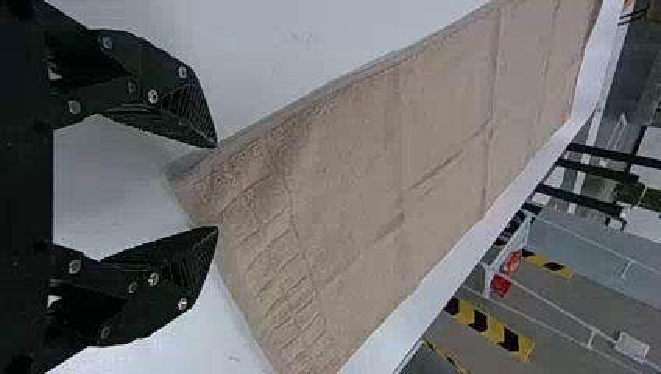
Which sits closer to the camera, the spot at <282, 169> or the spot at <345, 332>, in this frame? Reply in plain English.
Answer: The spot at <282, 169> is in front.
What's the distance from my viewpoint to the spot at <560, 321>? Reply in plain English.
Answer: Looks like 77.1 inches.
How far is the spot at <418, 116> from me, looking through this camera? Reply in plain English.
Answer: Around 14.2 inches.
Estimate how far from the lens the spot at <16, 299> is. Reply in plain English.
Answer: The camera is 3.8 inches from the spot at <16, 299>.
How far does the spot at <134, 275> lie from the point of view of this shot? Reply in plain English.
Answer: It's about 5.1 inches away.
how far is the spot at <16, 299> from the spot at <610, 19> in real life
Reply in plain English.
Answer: Somewhere around 41.5 inches.
